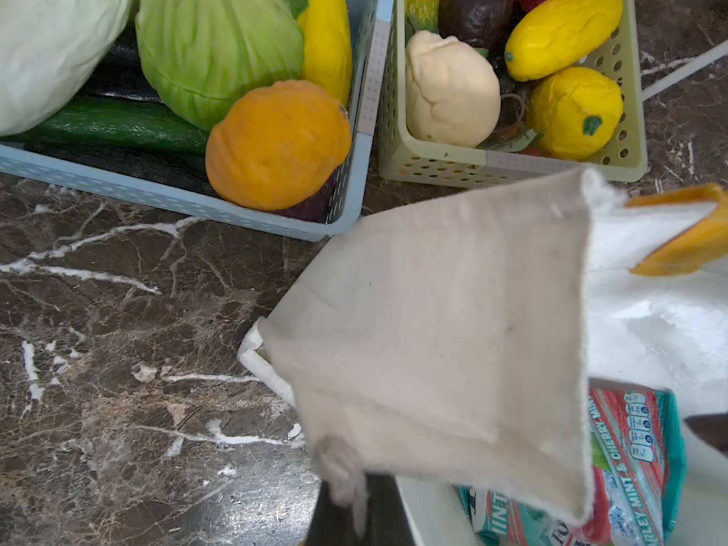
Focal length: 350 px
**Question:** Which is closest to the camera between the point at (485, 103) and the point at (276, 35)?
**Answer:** point at (276, 35)

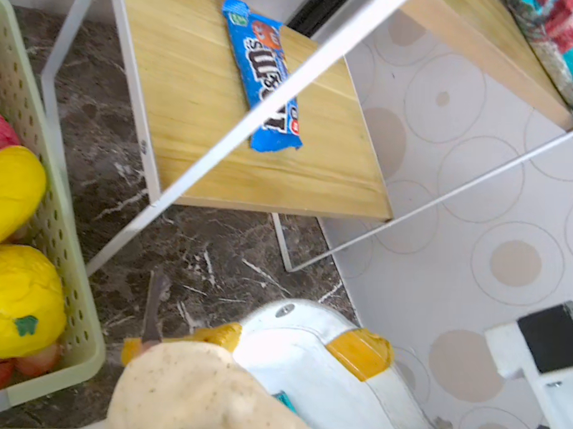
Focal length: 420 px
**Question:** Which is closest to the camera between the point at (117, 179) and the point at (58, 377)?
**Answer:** point at (58, 377)

